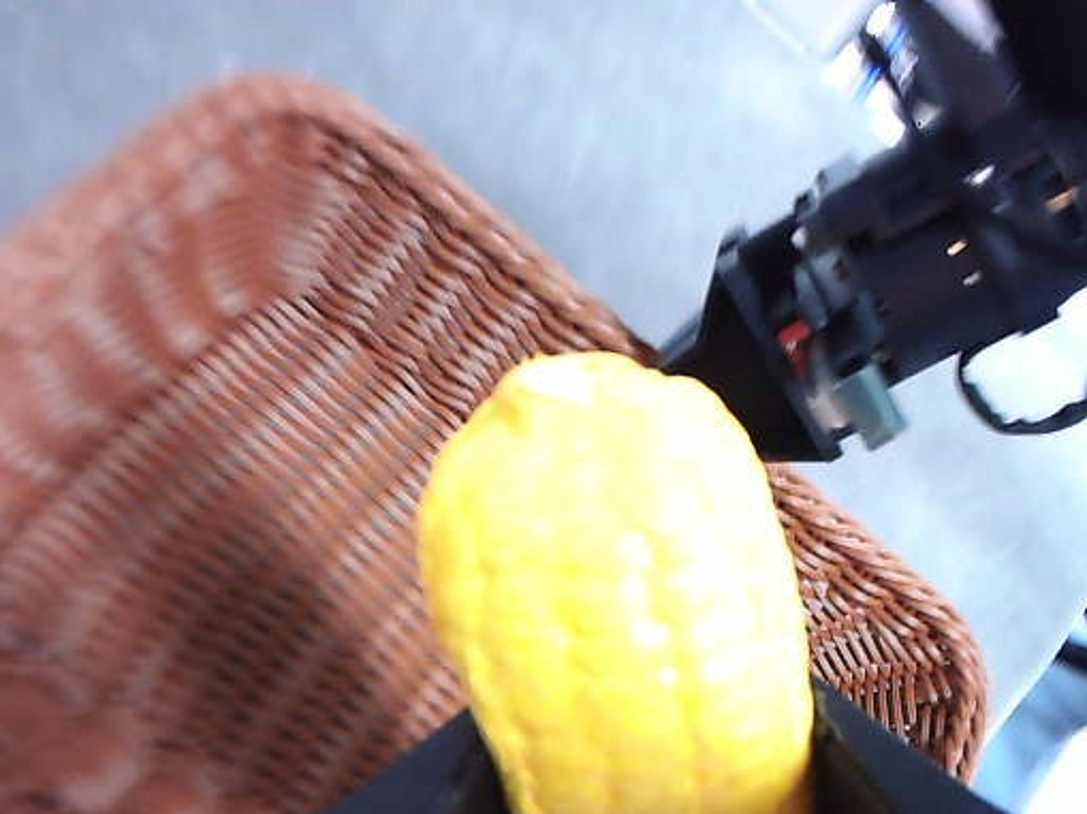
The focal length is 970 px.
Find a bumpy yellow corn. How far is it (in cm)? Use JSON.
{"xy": [613, 642], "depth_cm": 9.1}
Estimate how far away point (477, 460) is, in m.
0.094
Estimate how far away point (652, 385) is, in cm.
9.8
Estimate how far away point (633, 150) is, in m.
0.628
